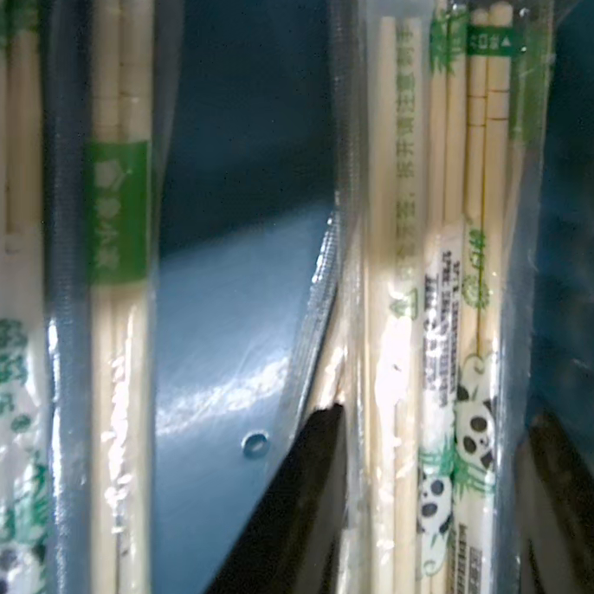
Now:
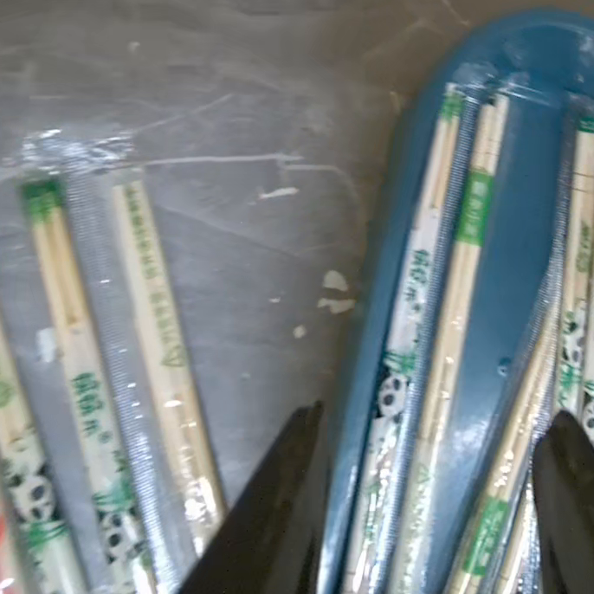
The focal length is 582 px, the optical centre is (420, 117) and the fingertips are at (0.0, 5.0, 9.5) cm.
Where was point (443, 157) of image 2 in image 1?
[13, 122]
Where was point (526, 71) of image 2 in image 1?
out of view
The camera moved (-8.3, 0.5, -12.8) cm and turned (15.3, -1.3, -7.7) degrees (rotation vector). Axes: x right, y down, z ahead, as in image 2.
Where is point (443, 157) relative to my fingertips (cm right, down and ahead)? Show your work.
Match in image 1: (13, 122)
Lens distortion: small
With the camera's turn undone = (13, 122) rotated by (-15.3, 1.3, 7.7) degrees = (15, 224)
Shift in x = 15 - 443 = -428 px
Pixels from centre = 15 - 420 = -405 px
Depth = (focal length * move right - pixels from centre * move ahead) / shift = (582 * (-8.3) - (-405) * (-12.8)) / (-428) = (-4830.6 - 5184) / (-428) = -10014.6 / (-428) = 23.4 cm
Right of the camera = (x - centre x) * depth / focal length = (443 - 420) * 23.4 / 582 = 0.9 cm
Down from the camera = (y - centre y) * depth / focal length = (157 - 117) * 23.4 / 582 = 1.6 cm
Offset = (right, down, depth) - fingertips = (0.9, 1.6, 23.4) - (0.0, 5.0, 9.5) = (0.9, -3.4, 13.9) cm
Between the fingers? no
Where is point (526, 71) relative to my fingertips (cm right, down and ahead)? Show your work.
Match in image 1: out of view, so can't triangulate
Estimated depth: about 23.3 cm
Right of the camera: about 4.3 cm
Down from the camera: about -1.7 cm
Offset = (right, down, depth) - fingertips = (4.3, -1.7, 23.3) - (0.0, 5.0, 9.5) = (4.3, -6.7, 13.8) cm
Between the fingers? no
